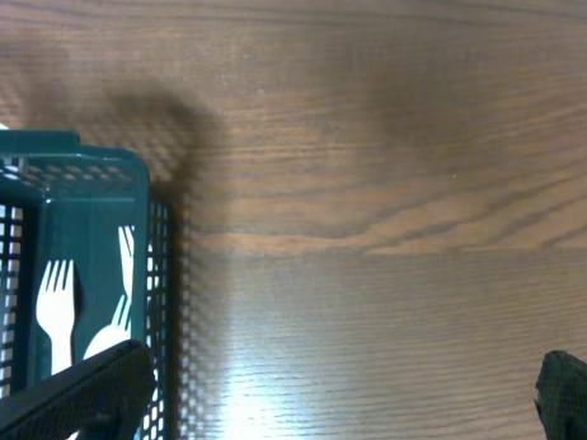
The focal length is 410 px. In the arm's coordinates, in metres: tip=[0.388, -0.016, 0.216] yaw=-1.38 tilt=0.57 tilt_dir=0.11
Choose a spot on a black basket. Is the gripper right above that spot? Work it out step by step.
Black basket: at (42, 192)
Spot straight below the gripper: (328, 312)
Error right in the picture ≈ -0.211 m
Error up in the picture ≈ 0.085 m
Picture right, in the arm's axes = (cos(yaw), sin(yaw)) = (cos(-1.38), sin(-1.38)) = (0.190, -0.982)
Picture up, in the arm's axes = (-sin(yaw), cos(yaw)) = (0.982, 0.190)
Move = error right · picture right + error up · picture up = -0.211 · (0.190, -0.982) + 0.085 · (0.982, 0.190) = (0.043, 0.223) m
New position = tip + move = (0.388, -0.016) + (0.043, 0.223) = (0.431, 0.207) m
Length of the move = √(0.043² + 0.223²) = 0.227 m
Lined up (within 0.02 m)? 0.227 ≥ 0.02, so no
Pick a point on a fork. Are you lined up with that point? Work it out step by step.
Fork: at (56, 293)
Spot straight below the gripper: (328, 312)
Error right in the picture ≈ -0.199 m
Error up in the picture ≈ 0.012 m
Picture right, in the arm's axes = (cos(yaw), sin(yaw)) = (cos(-1.38), sin(-1.38)) = (0.190, -0.982)
Picture up, in the arm's axes = (-sin(yaw), cos(yaw)) = (0.982, 0.190)
Move = error right · picture right + error up · picture up = -0.199 · (0.190, -0.982) + 0.012 · (0.982, 0.190) = (-0.026, 0.198) m
New position = tip + move = (0.388, -0.016) + (-0.026, 0.198) = (0.362, 0.182) m
Length of the move = √((-0.026)² + 0.198²) = 0.200 m
Lined up (within 0.02 m)? 0.200 ≥ 0.02, so no
